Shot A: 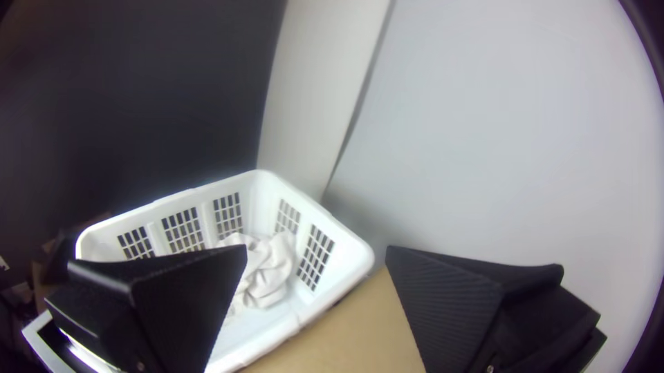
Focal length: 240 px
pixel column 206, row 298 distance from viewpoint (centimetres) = 6.9
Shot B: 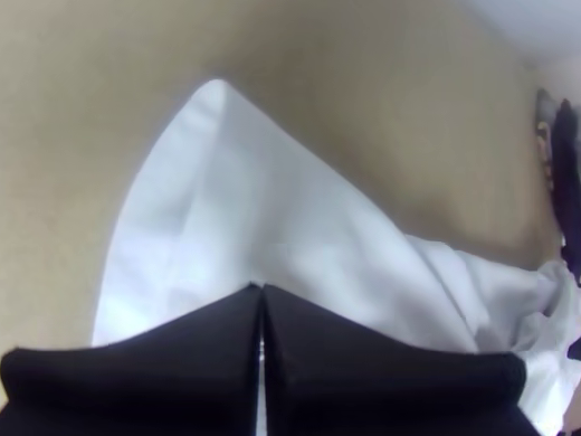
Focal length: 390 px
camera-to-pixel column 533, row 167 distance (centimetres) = 48.4
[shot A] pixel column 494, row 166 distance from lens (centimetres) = 48.2
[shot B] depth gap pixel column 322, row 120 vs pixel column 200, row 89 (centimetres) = 5.2
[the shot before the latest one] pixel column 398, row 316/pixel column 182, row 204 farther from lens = pixel column 182, row 204
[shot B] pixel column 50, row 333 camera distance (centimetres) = 10.5
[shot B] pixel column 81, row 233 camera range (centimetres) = 11.5
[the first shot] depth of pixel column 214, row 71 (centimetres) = 87.9
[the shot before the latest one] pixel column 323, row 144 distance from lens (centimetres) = 95.8
